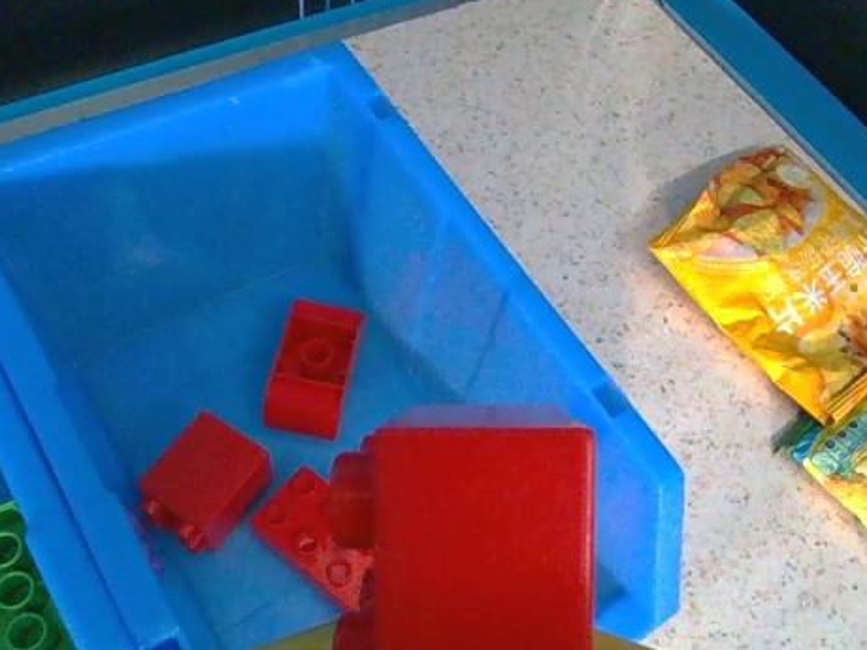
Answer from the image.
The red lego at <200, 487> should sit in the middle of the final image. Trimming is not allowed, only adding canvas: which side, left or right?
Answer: Left
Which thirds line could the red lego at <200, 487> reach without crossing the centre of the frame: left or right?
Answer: Left
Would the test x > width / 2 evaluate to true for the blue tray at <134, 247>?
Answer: No
